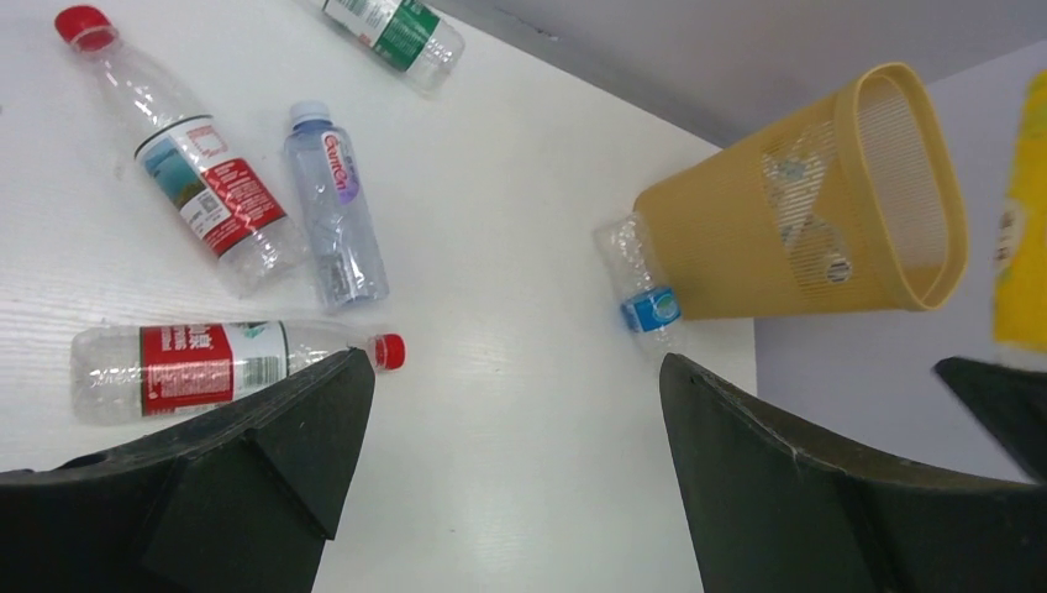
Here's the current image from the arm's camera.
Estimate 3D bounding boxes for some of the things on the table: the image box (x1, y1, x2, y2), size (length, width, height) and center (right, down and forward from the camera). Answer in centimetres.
1. clear plastic bottle: [54, 6, 305, 296], [22.0, 6.4, 6.3], [-25.5, -10.8, 40.8] cm
2. clear plastic bottle: [285, 101, 389, 311], [17.4, 4.7, 5.6], [-17.0, -7.7, 46.7] cm

